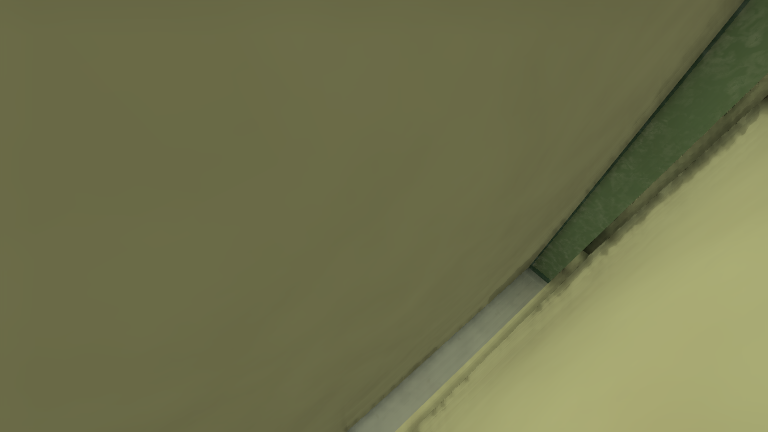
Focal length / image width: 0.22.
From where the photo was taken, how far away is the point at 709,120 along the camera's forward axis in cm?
86.8

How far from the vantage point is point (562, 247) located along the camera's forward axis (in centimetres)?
160.0

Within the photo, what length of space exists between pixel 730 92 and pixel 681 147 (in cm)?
19.3

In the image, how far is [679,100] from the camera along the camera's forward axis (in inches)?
35.39

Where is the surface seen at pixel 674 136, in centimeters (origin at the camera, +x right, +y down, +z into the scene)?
(98.6, -27.0, 95.5)

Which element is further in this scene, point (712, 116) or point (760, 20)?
point (712, 116)

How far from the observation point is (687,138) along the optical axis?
93.1cm

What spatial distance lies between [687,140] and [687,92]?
0.521 ft

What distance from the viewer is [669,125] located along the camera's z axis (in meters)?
0.950

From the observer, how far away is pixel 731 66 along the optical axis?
78.0 centimetres

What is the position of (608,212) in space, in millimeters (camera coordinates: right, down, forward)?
(1020, -16, 1278)

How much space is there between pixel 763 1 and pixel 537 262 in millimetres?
1416

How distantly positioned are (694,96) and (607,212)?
547 millimetres

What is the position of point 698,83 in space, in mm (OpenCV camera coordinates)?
(947, -399, 846)

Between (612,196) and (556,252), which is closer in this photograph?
(612,196)

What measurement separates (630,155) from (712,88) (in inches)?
11.68

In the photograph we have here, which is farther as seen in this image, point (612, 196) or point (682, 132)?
point (612, 196)

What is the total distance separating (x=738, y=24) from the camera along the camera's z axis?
735 millimetres

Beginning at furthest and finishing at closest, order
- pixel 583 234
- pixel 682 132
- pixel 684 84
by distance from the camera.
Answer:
pixel 583 234, pixel 682 132, pixel 684 84

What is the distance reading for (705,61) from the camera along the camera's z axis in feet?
2.667

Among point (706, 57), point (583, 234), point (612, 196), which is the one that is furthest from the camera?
point (583, 234)

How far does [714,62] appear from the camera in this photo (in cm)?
80.0

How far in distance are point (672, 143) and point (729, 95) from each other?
0.186 meters
